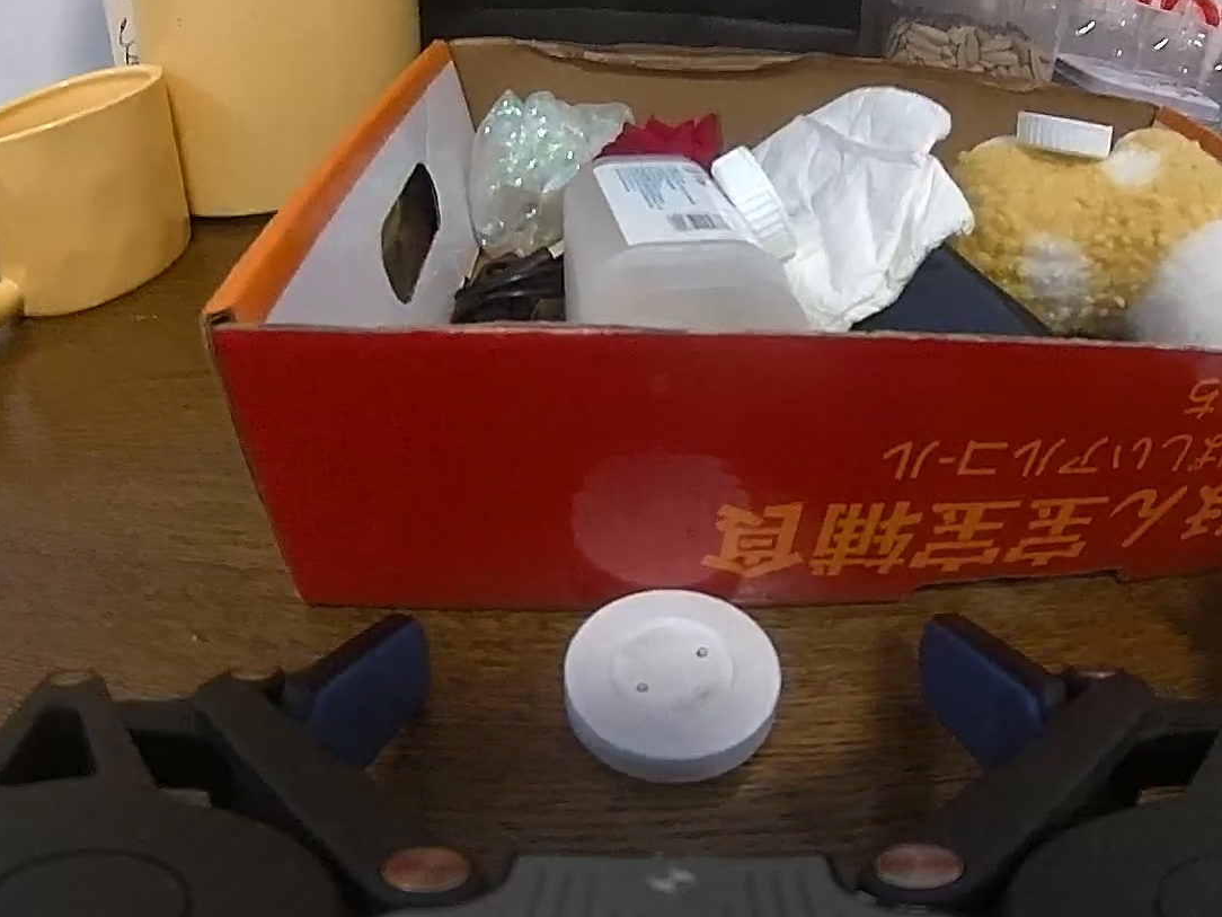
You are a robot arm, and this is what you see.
Side to side, the width of the white ribbed bottle cap located at <672, 679> is about 4.0 cm.
Between the white container located at <660, 252> and the white cloth located at <853, 170>, the one that lies farther from the camera is the white cloth.
The camera sees the white ribbed bottle cap located at <672, 679> at a depth of 15.1 cm.
Given the yellow mug located at <71, 175> and the red cardboard box located at <428, 460>, the farther one from the lens is the yellow mug.
